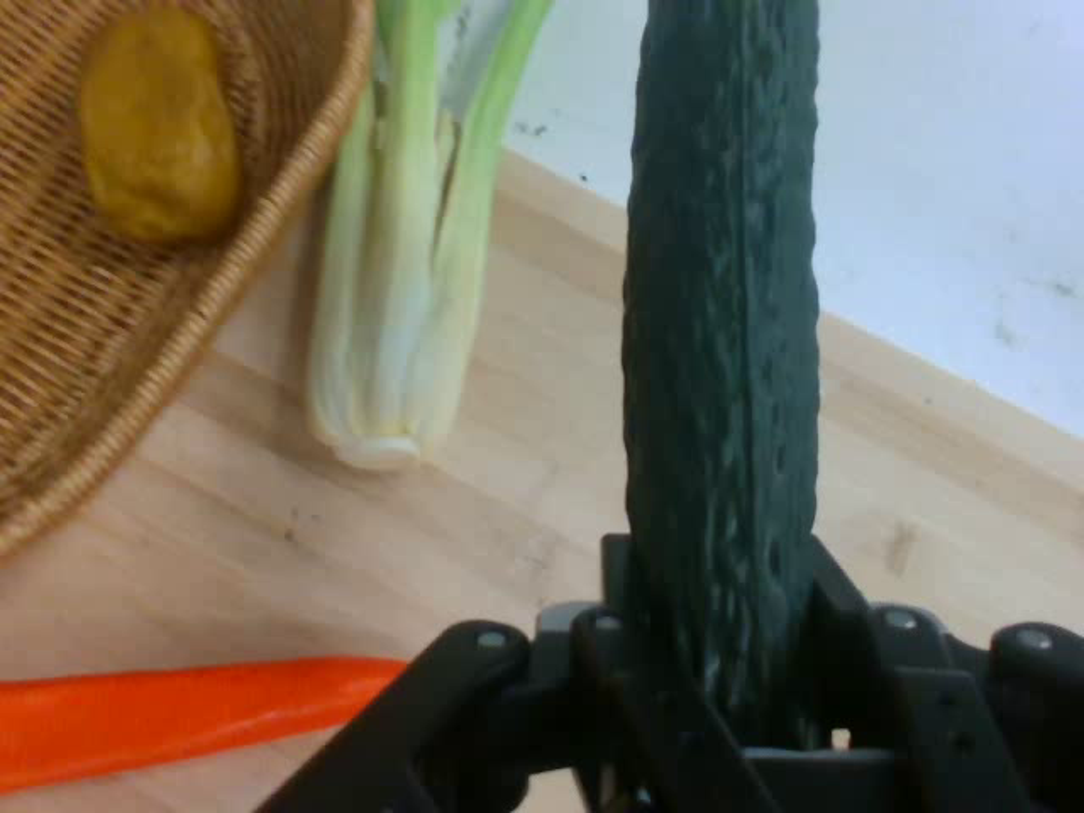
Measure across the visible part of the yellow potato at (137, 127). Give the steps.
True size ≈ 5.1 cm
Edge pixels: (81, 135), (235, 114)
Apparent size = √((235 − 81)² + (135 − 114)²) = 155 px
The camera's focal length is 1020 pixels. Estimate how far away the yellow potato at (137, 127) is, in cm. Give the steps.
Distance from the camera = focal length × true size ÷ apparent size = 1020 × 5.1 ÷ 155 = 33.6 cm
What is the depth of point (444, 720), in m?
0.11
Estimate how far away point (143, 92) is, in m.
0.36
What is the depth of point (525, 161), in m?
0.43
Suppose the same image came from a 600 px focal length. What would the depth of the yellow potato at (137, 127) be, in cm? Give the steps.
Distance from the camera = focal length × true size ÷ apparent size = 600 × 5.1 ÷ 155 = 19.7 cm
